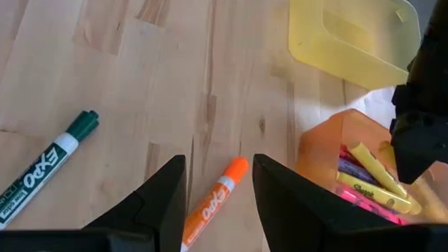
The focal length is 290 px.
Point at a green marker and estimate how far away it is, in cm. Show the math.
Pixel: (21, 191)
Edge pixels: (28, 167), (45, 183)
Apparent size = √((45 − 28)² + (183 − 167)²) = 23 px
Real size ≈ 1.7 cm
Depth = focal length × real size ÷ apparent size = 290 × 1.7 ÷ 23 = 21.4 cm
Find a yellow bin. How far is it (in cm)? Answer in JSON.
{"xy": [354, 31], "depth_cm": 45.0}
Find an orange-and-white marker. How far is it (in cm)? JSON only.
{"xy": [201, 216], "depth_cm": 26.5}
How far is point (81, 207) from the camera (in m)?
0.23
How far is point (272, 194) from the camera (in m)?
0.09
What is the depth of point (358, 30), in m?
0.45
